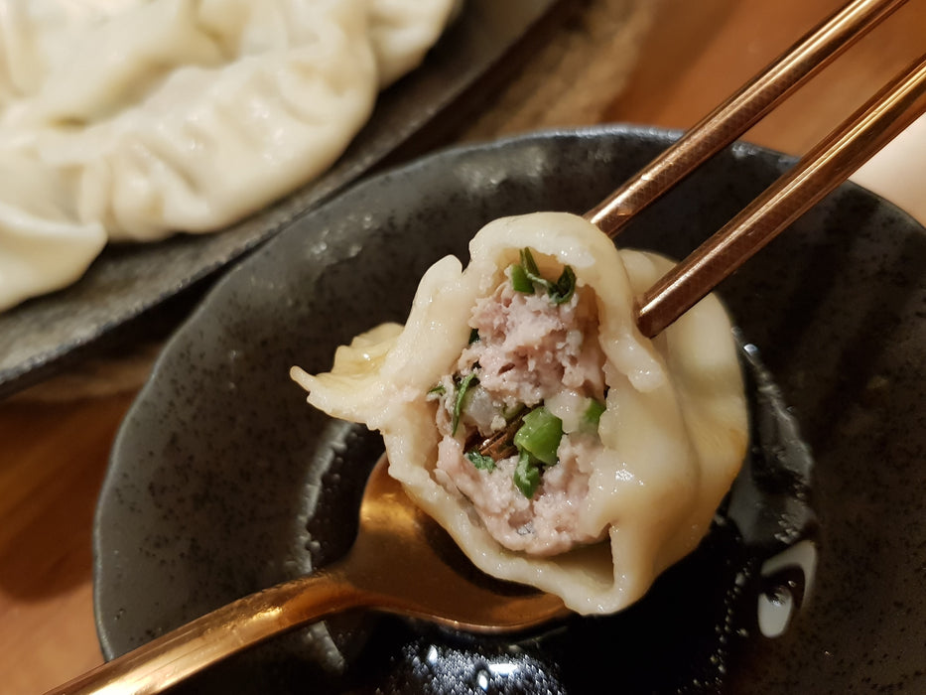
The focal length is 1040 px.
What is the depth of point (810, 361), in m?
0.152
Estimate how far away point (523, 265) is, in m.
0.127
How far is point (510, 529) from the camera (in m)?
0.132
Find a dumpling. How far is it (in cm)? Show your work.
Location: (550, 411)
Edges: (387, 324), (713, 514)
Span in the image = sqrt((713 - 387)^2 + (514 - 324)^2) = 377 px
True span: about 4.7 cm
Depth = focal length * true span / span in the image = 1040 * 4.7 / 377 = 13.0 cm
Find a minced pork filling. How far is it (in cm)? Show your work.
Location: (525, 410)
Edges: (519, 550), (528, 249)
Span in the image = sqrt((528 - 519)^2 + (550 - 249)^2) = 301 px
True span: about 3.7 cm
Depth = focal length * true span / span in the image = 1040 * 3.7 / 301 = 12.8 cm
